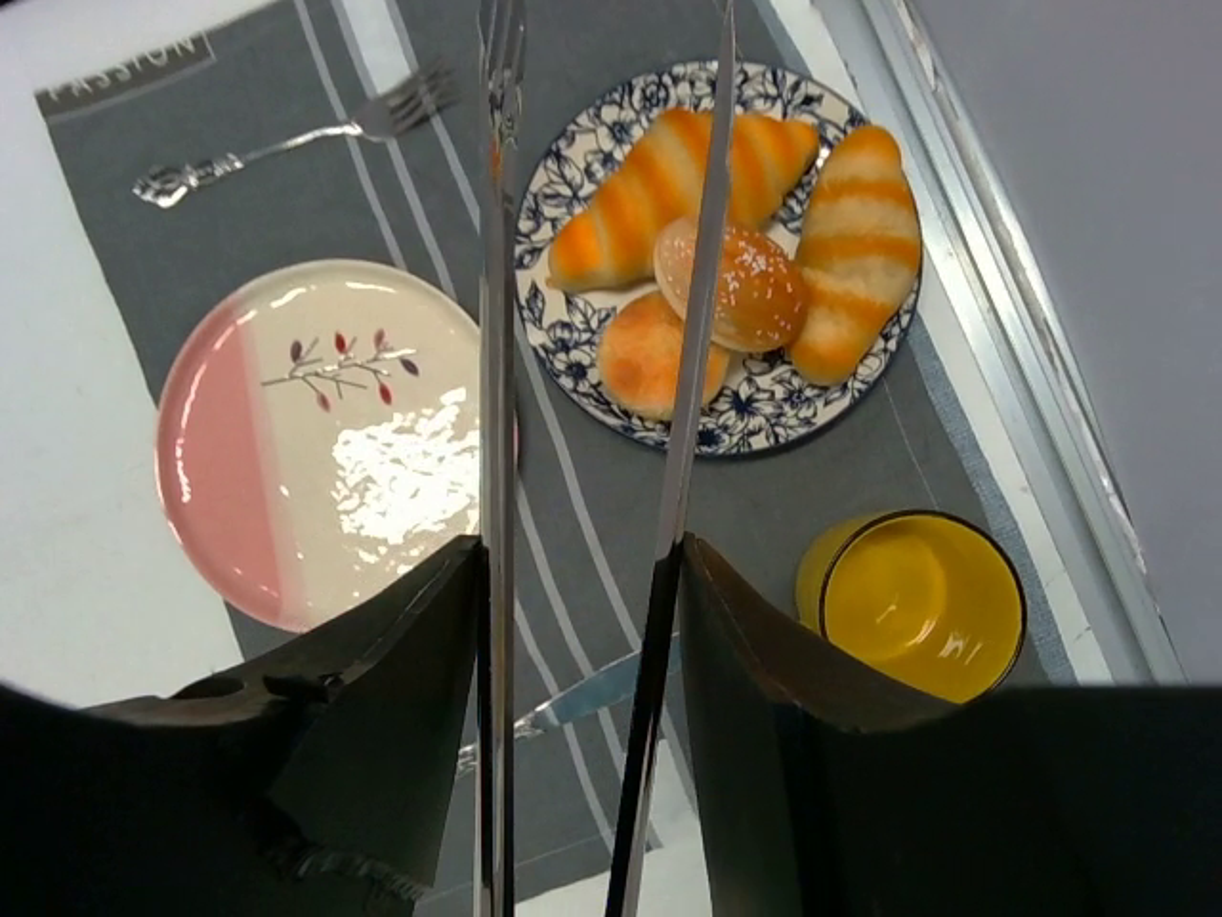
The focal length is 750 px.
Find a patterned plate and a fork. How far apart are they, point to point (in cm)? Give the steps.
Patterned plate: at (766, 409), depth ≈ 40.1 cm
Fork: at (409, 104), depth ≈ 43.0 cm
Offset in the image plane ≈ 26.9 cm
Depth offset = 43.0 − 40.1 = 2.9 cm
Straight-line distance = √(offset in the image plane² + depth offset²) = √(26.9² + 2.9²) = 27.1 cm
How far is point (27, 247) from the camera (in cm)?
44.9
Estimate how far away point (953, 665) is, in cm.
35.1
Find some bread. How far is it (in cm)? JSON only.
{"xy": [604, 247], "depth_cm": 38.1}
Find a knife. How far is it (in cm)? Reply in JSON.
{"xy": [613, 682], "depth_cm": 40.7}
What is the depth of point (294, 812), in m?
0.06
